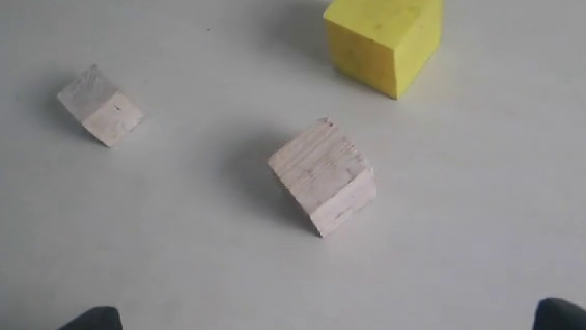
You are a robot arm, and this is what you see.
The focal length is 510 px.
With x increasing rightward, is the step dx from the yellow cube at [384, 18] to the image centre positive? no
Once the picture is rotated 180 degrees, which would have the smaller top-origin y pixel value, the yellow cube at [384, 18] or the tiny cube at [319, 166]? the tiny cube
